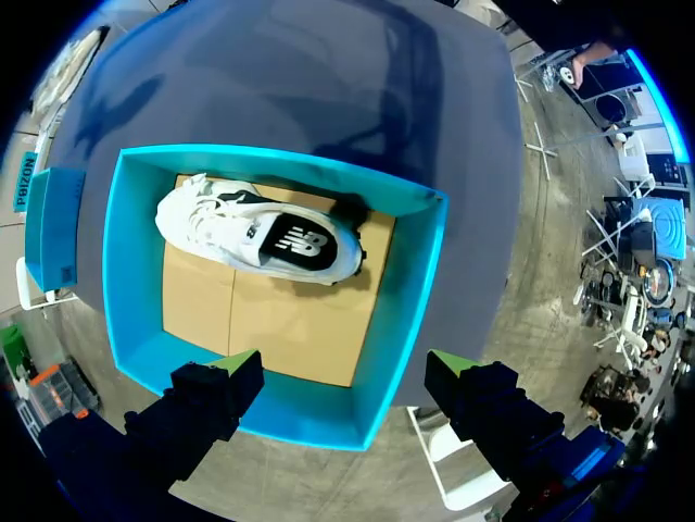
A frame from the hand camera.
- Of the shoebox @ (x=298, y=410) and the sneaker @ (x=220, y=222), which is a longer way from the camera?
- The shoebox is farther.
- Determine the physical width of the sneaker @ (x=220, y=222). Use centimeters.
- 7.3 cm or so.
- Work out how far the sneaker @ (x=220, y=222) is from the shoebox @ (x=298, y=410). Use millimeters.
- They're about 254 mm apart.
